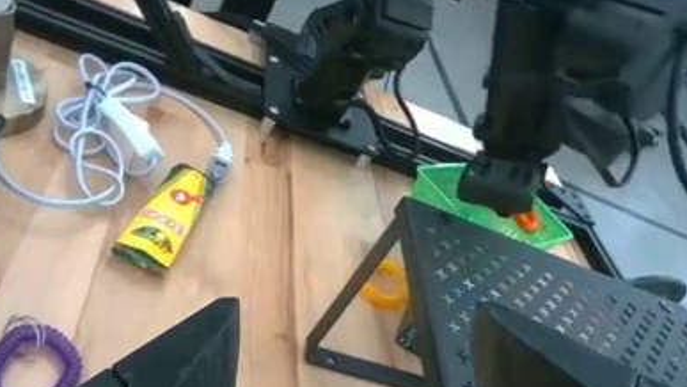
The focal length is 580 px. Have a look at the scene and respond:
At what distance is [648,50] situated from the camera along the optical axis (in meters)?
0.357

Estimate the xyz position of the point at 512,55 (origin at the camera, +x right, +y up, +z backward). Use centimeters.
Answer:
(11.8, 9.6, -41.7)

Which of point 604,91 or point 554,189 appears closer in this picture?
point 604,91

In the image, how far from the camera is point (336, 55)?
0.546 m

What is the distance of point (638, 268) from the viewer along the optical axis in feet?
9.561

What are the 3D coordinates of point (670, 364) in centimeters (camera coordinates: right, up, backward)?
(18.1, -9.6, -32.3)

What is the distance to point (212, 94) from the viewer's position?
559 mm

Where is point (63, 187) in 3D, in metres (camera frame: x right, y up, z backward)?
(-0.196, 0.004, -0.392)

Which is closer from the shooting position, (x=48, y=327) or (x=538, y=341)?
(x=538, y=341)

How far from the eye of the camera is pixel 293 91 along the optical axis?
60.1cm

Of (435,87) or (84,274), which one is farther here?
(435,87)

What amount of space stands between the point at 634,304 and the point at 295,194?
28.2 cm

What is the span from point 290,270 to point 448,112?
296.8 cm

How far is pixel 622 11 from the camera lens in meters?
0.362

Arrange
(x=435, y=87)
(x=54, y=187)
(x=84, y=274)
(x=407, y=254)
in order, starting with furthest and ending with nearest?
(x=435, y=87)
(x=54, y=187)
(x=84, y=274)
(x=407, y=254)

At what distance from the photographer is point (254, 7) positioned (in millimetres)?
918

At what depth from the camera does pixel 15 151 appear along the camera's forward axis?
0.395m

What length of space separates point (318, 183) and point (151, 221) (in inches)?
7.81

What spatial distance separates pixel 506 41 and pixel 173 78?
1.002ft

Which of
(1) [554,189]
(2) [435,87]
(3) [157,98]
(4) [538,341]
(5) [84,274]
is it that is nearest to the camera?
(4) [538,341]

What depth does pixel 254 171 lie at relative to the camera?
0.515m

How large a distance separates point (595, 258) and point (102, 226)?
55.4 centimetres

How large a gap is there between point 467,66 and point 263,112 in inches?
144.26
